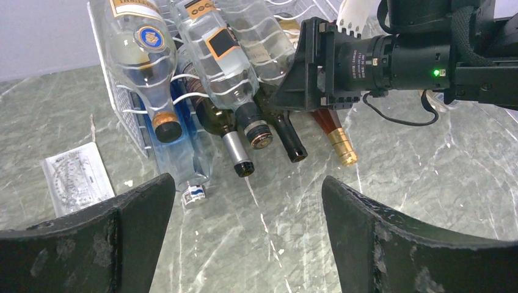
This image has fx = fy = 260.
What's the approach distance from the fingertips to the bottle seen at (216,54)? 21.8 centimeters
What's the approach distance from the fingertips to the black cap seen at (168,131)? 11.6 centimeters
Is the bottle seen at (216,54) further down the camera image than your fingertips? no
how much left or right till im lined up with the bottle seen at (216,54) 4.8 centimeters to the left
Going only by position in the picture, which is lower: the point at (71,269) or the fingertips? the point at (71,269)
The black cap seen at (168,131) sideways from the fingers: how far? 9.4 centimeters to the left
